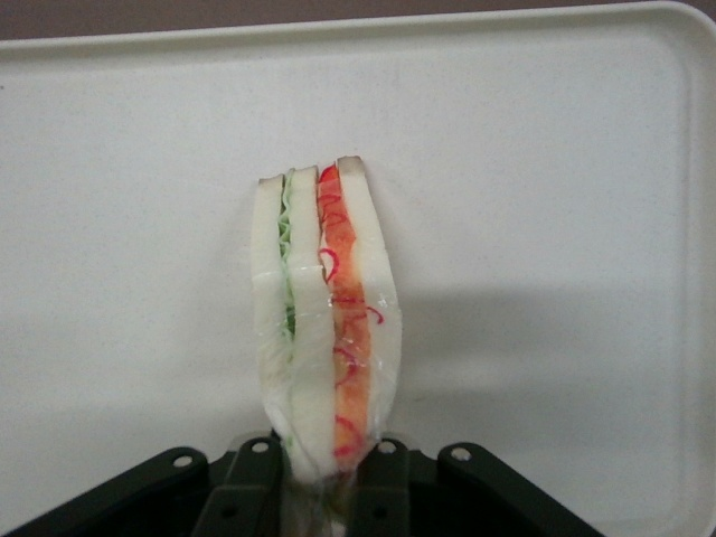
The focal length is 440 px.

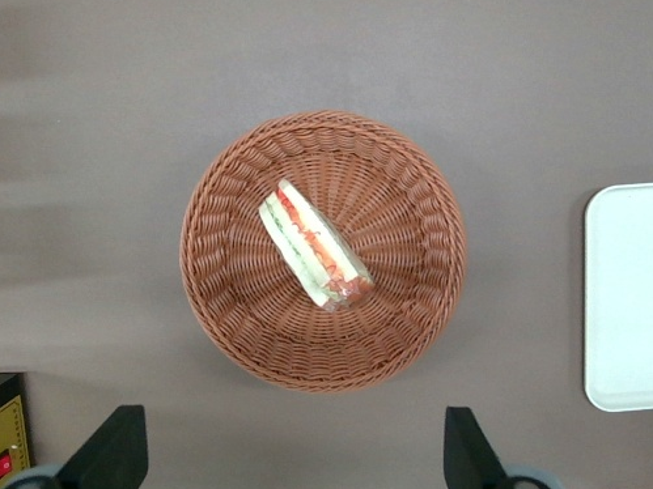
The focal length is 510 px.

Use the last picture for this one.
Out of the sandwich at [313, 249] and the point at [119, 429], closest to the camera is the point at [119, 429].
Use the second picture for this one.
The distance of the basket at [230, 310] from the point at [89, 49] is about 32 centimetres.
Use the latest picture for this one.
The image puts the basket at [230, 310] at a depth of 56 centimetres.
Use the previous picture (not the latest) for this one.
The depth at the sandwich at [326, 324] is 14 centimetres.
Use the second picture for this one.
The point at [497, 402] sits 59 centimetres from the camera.
